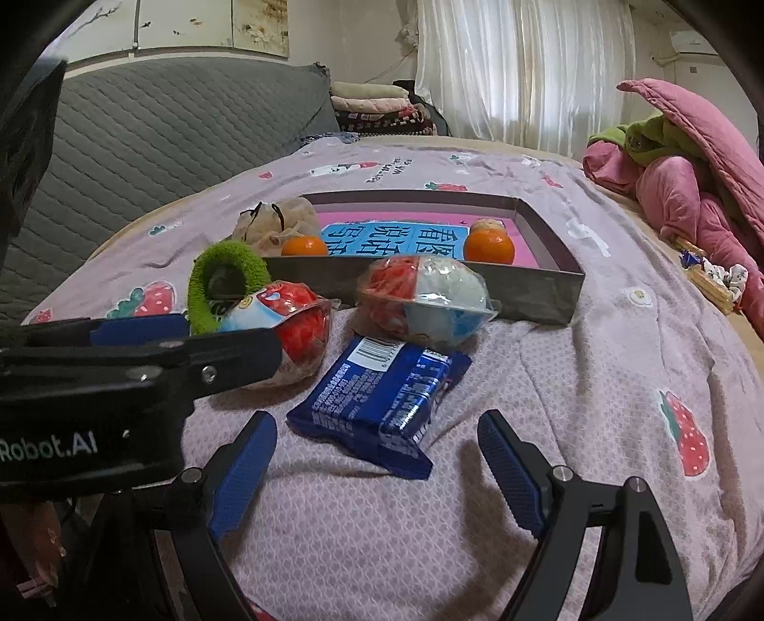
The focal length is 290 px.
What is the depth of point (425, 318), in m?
0.136
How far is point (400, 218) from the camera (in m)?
0.340
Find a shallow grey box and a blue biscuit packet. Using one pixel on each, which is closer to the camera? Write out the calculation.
Shallow grey box: at (542, 294), depth ≈ 16.4 cm
Blue biscuit packet: at (377, 397), depth ≈ 12.1 cm
Depths: 12.1 < 16.4
Answer: blue biscuit packet
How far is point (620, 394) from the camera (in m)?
0.120
